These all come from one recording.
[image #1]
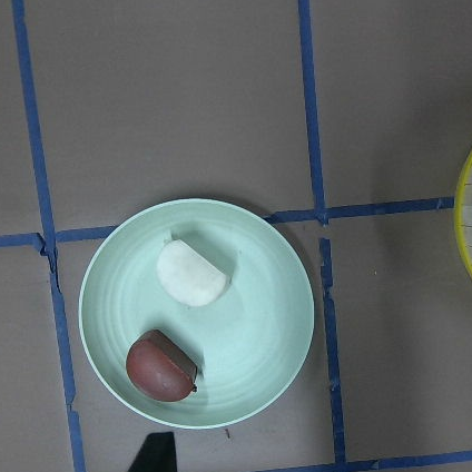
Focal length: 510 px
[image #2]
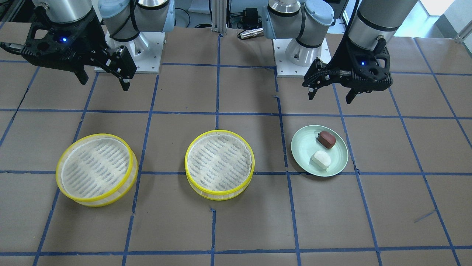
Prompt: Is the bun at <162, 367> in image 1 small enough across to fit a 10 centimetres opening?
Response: yes

